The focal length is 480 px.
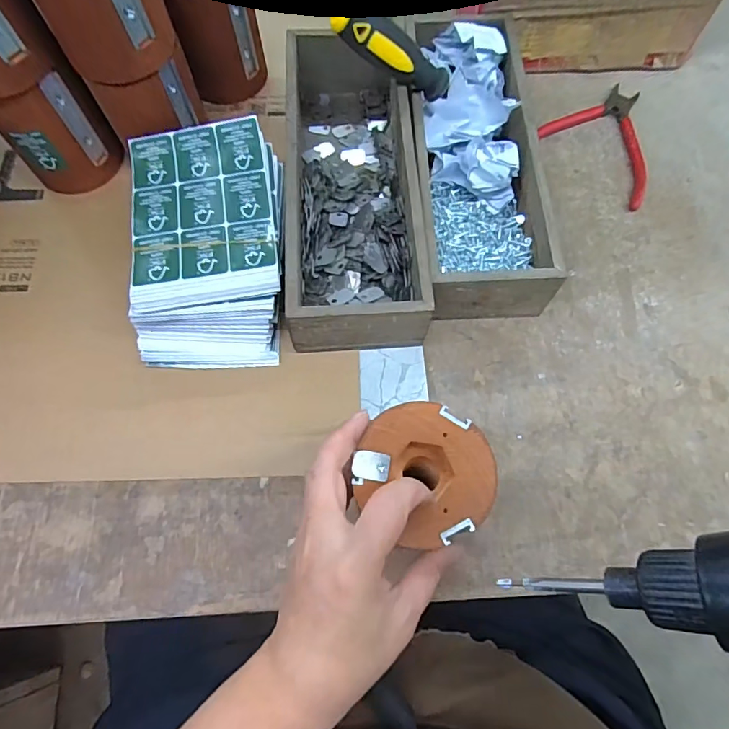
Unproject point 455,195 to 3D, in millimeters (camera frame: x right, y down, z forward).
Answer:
(81, -152, 428)

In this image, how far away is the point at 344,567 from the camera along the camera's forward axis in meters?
0.219

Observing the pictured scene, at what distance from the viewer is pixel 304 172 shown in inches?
16.60

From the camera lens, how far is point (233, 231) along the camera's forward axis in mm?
354

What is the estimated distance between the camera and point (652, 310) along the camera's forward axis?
0.402 m

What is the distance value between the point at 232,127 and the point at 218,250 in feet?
0.353

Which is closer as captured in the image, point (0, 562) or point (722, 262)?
point (0, 562)

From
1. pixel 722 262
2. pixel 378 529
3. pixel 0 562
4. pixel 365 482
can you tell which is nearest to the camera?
pixel 378 529

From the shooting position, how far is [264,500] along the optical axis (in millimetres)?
349

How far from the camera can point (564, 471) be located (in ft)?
1.167

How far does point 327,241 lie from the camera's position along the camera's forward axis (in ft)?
1.247

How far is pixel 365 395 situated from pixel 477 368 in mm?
94

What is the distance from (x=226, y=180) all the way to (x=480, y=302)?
0.717 feet

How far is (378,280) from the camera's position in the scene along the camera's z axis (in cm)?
36.8

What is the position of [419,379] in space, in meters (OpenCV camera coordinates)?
(0.042, 0.012, 0.371)

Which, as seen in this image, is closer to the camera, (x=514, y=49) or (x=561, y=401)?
(x=561, y=401)

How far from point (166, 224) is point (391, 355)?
19.6 centimetres

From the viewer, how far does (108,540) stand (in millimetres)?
340

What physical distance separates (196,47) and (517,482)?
458mm

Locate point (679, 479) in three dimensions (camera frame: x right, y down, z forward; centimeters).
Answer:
(23.1, 8.4, 35.2)

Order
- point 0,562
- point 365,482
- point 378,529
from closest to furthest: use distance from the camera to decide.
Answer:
point 378,529
point 365,482
point 0,562

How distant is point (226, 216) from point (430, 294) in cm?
16.5

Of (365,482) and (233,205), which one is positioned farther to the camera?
(233,205)
